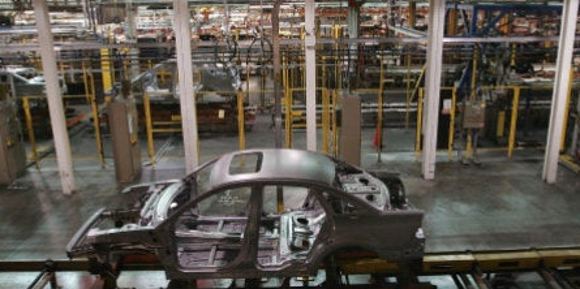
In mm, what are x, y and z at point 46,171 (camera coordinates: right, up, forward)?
(-5373, -581, 9688)

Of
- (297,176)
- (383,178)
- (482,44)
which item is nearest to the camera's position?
(297,176)

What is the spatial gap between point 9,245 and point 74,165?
12.1 ft

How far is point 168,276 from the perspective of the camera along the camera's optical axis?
4.63 metres

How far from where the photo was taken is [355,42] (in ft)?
25.8

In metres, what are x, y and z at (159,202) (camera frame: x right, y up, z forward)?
(-1.47, -0.65, 4.96)

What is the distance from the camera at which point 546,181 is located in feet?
27.9

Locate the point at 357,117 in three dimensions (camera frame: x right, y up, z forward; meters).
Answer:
(1.29, 0.51, 8.17)

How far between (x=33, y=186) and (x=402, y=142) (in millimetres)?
8543

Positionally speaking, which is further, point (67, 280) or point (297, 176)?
point (67, 280)

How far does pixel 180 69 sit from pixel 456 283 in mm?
5766

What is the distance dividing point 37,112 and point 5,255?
23.7 ft

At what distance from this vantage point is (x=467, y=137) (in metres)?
10.3

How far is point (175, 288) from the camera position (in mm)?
4778

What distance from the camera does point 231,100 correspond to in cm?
1233

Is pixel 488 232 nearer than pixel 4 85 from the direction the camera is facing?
Yes

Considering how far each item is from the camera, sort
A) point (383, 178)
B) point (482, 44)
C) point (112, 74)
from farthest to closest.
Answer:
point (112, 74) → point (482, 44) → point (383, 178)

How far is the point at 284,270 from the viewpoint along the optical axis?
4.53 metres

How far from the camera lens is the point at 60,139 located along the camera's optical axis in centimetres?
829

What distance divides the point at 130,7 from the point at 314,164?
9.06 m

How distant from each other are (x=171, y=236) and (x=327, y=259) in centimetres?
171

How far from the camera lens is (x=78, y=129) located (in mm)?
13192
